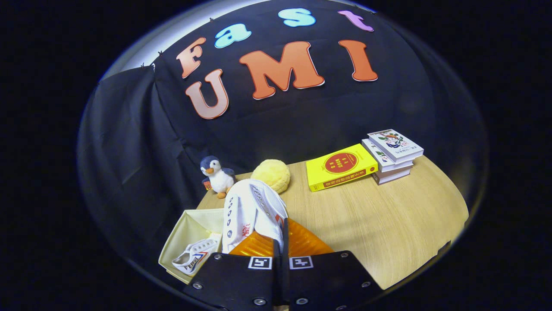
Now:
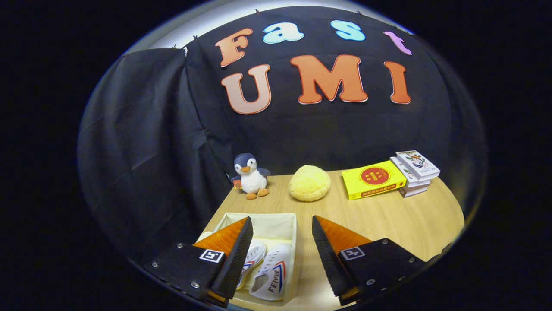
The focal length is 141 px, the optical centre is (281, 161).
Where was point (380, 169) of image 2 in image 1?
[347, 154]
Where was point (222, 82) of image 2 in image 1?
[186, 92]
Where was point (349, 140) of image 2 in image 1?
[313, 128]
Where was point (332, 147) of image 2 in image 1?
[297, 138]
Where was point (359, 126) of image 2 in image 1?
[321, 112]
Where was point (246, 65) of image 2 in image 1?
[203, 73]
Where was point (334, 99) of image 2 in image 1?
[288, 89]
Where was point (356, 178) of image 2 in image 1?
[319, 167]
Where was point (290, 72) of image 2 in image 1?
[241, 71]
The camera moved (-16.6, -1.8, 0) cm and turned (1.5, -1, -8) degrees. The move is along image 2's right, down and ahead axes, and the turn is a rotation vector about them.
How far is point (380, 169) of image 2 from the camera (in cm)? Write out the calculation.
Match in image 1: (347, 154)
Lens distortion: too large to triangulate
Depth ≈ 52.4 cm
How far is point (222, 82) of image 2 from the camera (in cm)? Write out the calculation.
Match in image 1: (186, 92)
Lens distortion: too large to triangulate
Depth ≈ 67.8 cm
